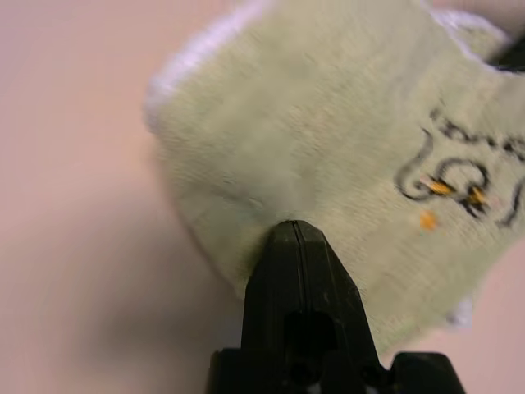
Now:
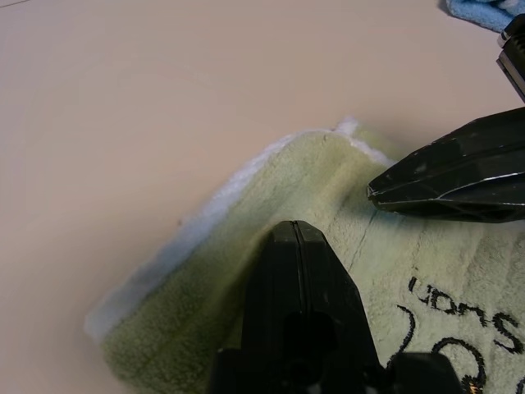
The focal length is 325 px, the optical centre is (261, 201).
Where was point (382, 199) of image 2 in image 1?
moved
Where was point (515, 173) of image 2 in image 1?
out of view
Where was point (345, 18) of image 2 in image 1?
out of view
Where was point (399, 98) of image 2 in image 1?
out of view
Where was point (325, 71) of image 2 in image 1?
out of view
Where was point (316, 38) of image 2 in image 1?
out of view
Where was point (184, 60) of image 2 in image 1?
out of view
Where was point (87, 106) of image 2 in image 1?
out of view
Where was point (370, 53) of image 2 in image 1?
out of view
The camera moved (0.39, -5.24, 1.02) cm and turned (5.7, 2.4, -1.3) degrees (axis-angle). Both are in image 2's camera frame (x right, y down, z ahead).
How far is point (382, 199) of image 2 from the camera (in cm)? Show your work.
In image 1: it moved, so can't triangulate
Depth ≈ 11.8 cm
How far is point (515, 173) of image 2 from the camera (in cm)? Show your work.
In image 1: out of view, so can't triangulate
Depth ≈ 9.9 cm
